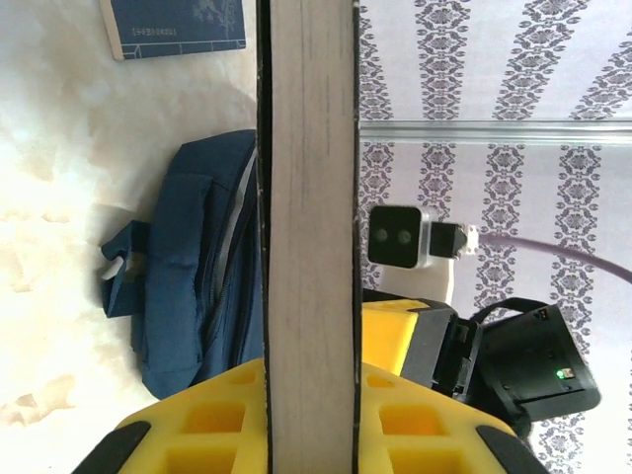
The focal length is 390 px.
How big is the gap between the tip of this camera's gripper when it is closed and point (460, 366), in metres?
0.15

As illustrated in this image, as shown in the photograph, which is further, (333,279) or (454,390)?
(454,390)

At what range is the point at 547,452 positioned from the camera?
0.72m

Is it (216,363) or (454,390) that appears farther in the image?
(216,363)

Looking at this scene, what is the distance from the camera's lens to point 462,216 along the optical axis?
821mm

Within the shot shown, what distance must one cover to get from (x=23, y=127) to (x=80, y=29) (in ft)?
0.26

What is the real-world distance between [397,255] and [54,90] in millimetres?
236

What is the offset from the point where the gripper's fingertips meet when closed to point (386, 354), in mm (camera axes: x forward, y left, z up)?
(77, -33, -16)

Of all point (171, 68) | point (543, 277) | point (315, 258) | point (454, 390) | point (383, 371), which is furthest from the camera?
point (543, 277)

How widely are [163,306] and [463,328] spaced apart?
0.20 metres

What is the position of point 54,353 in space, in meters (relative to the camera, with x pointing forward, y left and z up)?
(0.250, 0.166, -0.073)

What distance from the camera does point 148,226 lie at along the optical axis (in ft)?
0.99

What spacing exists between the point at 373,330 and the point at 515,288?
0.71 metres

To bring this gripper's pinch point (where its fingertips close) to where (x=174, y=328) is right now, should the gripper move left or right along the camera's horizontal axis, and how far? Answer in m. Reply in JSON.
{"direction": "left", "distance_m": 0.100}

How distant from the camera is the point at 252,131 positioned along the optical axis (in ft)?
1.30

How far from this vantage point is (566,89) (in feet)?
2.14

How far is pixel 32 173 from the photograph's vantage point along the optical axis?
226mm

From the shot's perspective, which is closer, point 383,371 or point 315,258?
point 315,258

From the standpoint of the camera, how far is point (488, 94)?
70.4cm

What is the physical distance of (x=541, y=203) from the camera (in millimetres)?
776

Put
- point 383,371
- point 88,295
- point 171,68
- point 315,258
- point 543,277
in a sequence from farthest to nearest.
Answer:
point 543,277 → point 171,68 → point 88,295 → point 383,371 → point 315,258

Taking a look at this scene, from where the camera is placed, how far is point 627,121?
0.73 meters

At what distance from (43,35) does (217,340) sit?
0.23 metres

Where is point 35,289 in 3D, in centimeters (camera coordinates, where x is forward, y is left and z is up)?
(23.4, 16.7, -3.0)

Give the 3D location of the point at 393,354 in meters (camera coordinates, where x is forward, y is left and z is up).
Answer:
(0.170, -0.037, -0.050)

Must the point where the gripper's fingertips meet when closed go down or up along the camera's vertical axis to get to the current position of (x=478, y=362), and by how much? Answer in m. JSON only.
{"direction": "down", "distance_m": 0.051}

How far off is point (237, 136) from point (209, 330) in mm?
183
